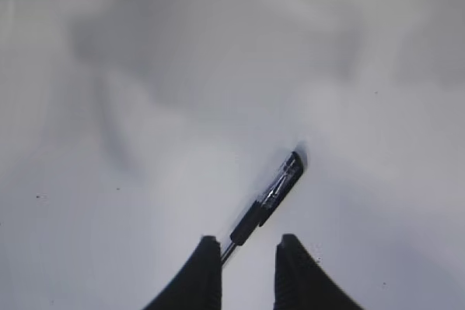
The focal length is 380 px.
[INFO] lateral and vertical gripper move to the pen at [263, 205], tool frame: right: 1.3 cm, down: 4.3 cm
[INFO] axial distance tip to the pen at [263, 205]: 9.9 cm
